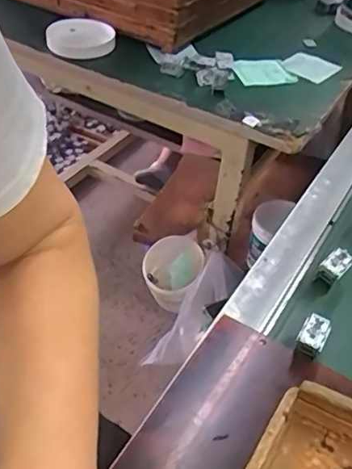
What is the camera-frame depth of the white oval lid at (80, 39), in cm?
97.0
